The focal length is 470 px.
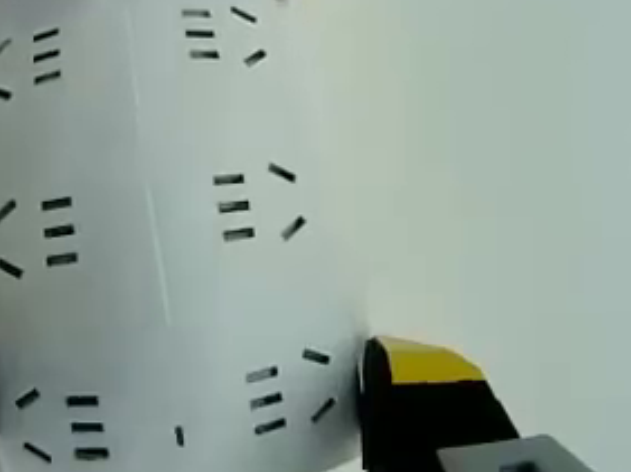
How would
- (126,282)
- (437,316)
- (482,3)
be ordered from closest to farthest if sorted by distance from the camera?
(126,282) → (437,316) → (482,3)

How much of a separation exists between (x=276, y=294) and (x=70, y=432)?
5.7 centimetres

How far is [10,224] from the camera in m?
0.095

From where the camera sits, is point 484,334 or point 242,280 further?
point 484,334

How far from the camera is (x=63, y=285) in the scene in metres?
0.094

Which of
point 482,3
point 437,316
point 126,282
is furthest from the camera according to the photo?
point 482,3

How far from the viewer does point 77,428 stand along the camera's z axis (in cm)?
9.0

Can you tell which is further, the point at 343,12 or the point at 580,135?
the point at 580,135

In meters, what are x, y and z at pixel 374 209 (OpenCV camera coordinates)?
(0.019, -0.008, 0.150)

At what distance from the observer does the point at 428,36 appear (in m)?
0.167

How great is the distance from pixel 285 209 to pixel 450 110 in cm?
8.5

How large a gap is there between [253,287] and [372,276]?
2.01 inches

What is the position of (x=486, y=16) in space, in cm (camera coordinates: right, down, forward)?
(7.9, -8.6, 17.8)

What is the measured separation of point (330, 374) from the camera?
11.3 centimetres

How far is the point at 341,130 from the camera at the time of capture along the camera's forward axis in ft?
0.492

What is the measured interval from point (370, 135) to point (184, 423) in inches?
4.07

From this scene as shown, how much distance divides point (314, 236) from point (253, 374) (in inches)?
1.43

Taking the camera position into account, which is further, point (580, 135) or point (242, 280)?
point (580, 135)

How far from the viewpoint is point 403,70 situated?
0.161 metres

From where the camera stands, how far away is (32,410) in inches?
3.55

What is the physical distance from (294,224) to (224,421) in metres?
0.049

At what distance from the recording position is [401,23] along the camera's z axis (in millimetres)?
164

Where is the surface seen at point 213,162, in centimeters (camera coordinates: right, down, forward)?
(-2.4, -1.7, 10.7)
